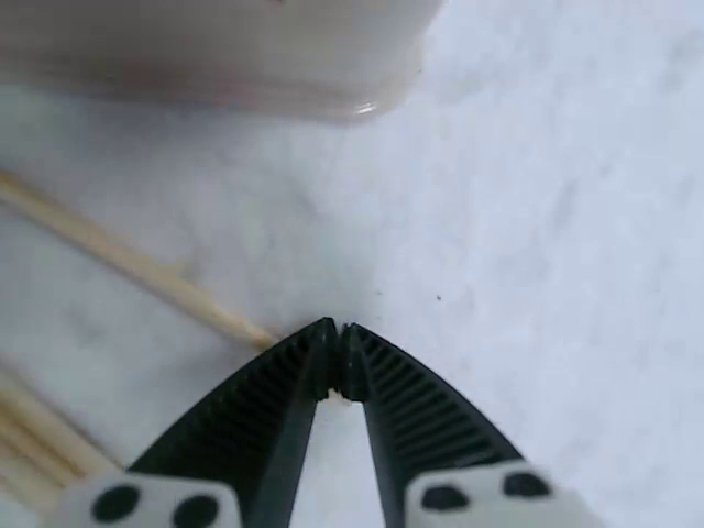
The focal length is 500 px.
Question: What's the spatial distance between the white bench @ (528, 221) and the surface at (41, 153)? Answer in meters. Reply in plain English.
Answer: 0.135 metres or so.

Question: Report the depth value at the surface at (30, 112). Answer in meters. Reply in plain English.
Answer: 0.130 metres.

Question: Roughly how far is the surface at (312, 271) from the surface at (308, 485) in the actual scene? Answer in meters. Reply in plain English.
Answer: 0.063 metres or so.

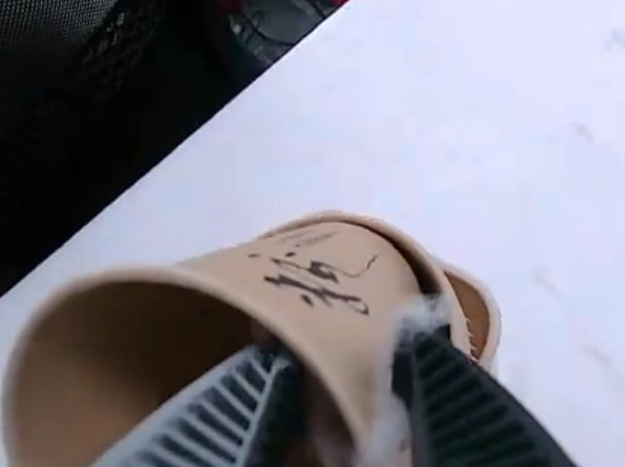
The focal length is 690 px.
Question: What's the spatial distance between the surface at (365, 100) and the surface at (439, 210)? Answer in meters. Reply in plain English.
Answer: 0.077 metres or so.

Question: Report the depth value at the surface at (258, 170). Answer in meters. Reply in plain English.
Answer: 0.375 metres.

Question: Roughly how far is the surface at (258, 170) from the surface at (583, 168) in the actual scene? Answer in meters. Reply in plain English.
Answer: 0.167 metres or so.

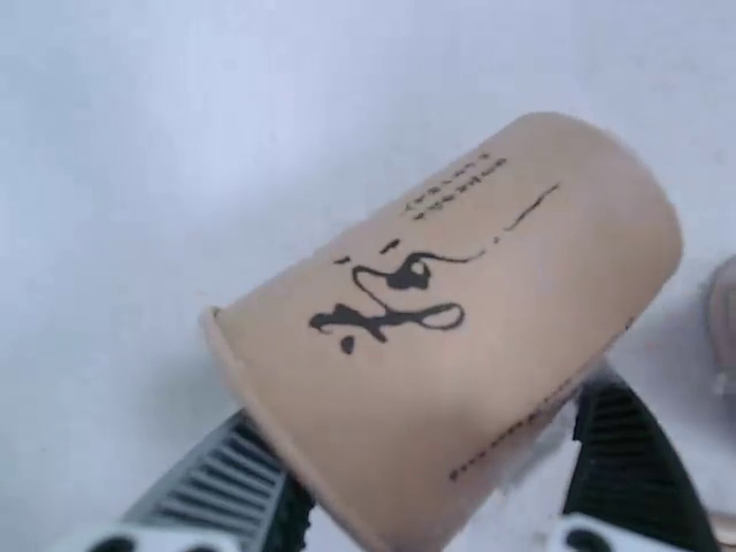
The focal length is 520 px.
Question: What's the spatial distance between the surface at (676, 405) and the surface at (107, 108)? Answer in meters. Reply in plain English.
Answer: 0.176 metres or so.

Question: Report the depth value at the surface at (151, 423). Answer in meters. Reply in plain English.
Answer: 0.148 metres.

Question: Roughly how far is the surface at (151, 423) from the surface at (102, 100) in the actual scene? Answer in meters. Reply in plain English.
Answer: 0.092 metres or so.

